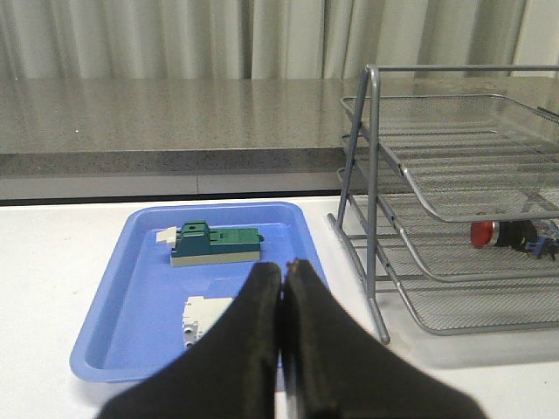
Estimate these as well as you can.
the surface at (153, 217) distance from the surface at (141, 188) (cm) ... 12
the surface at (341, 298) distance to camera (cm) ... 53
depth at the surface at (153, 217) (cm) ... 65
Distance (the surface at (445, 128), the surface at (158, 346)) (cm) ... 49
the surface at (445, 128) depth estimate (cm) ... 64
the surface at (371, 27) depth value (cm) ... 124
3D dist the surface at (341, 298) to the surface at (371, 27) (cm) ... 95
